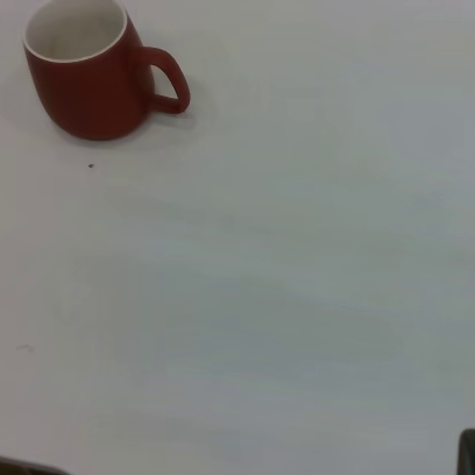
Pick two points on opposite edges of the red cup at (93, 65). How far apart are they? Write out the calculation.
True size ≈ 9.0 cm
Edge pixels: (36, 89), (143, 45)
Size in pixels = √((143 - 36)² + (89 - 45)²) = 116 px
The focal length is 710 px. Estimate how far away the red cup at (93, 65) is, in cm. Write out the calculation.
Distance from the camera = focal length · true size / size in pixels = 710 · 9.0 / 116 = 55.1 cm
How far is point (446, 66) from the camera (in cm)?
62.8
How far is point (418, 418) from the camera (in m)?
0.473
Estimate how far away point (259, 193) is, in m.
0.567
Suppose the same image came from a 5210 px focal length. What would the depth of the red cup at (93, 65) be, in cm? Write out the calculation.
Distance from the camera = focal length · true size / size in pixels = 5210 · 9.0 / 116 = 404.2 cm
